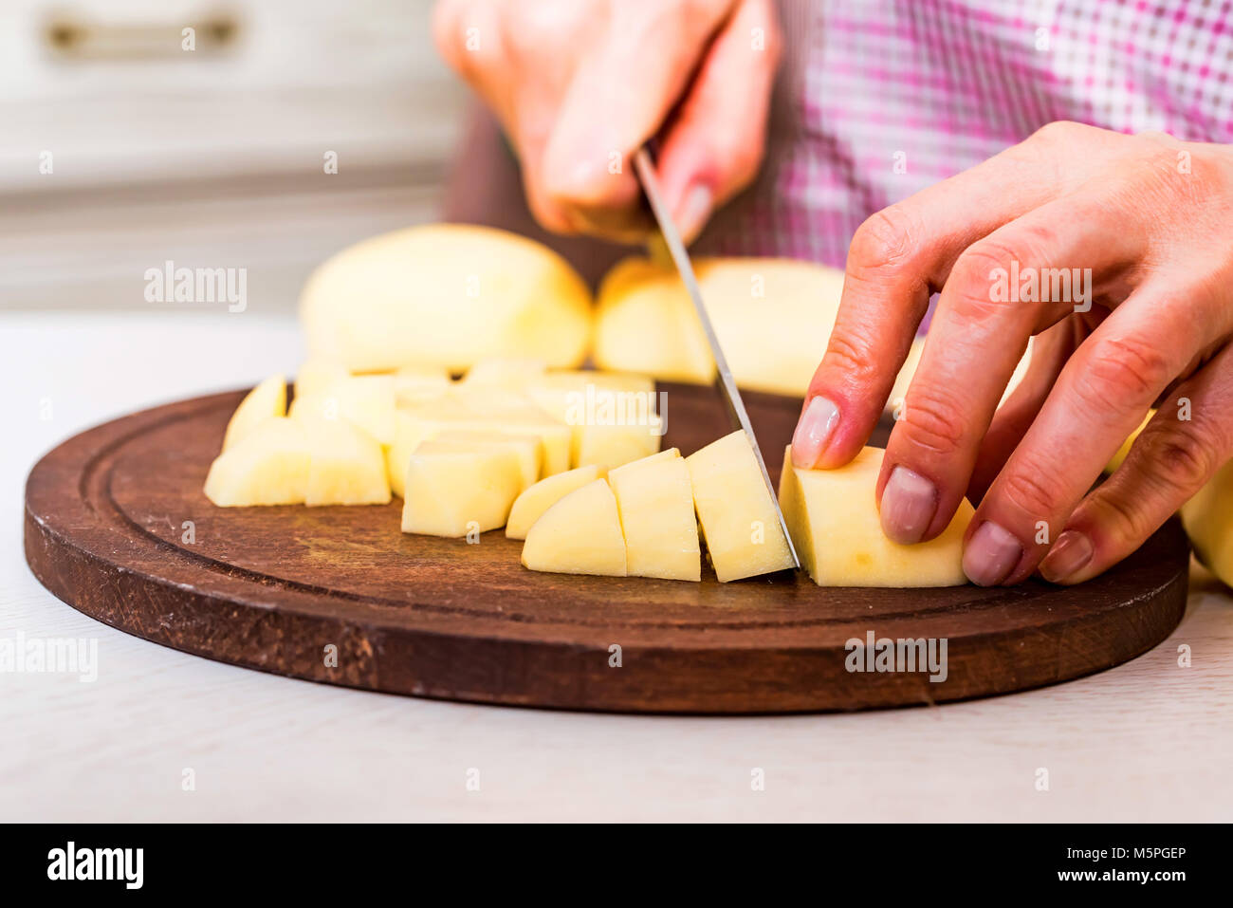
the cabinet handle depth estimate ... 1.082 m
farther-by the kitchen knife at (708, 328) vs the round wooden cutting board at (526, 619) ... 0.077 m
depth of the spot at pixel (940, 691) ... 0.414 m
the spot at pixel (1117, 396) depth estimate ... 0.418 m
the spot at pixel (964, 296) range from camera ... 0.419 m
